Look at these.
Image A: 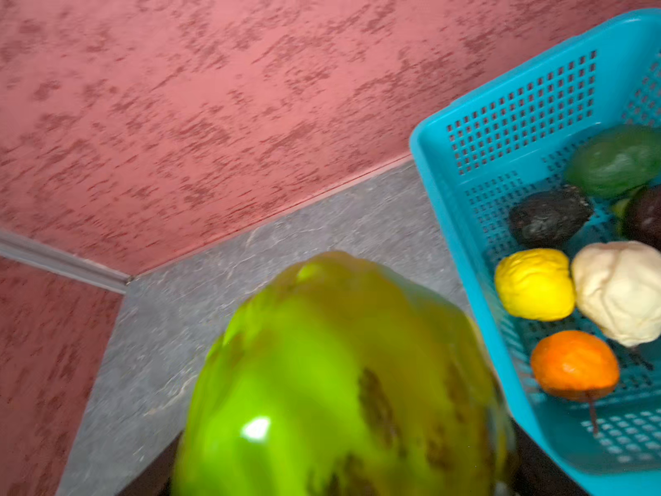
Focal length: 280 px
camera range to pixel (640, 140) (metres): 0.248
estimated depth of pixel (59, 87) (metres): 0.377
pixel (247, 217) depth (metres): 0.617
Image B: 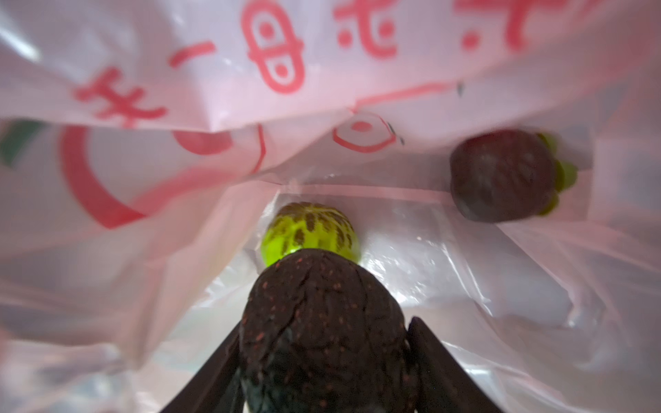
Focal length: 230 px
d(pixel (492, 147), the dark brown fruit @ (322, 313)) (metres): 0.142
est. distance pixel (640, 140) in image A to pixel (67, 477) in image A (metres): 1.002
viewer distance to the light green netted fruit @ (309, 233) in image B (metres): 0.156
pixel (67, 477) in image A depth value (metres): 0.571
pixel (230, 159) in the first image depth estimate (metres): 0.485
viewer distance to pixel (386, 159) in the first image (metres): 0.489
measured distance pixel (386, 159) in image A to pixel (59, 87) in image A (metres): 0.469
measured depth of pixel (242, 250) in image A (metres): 0.593
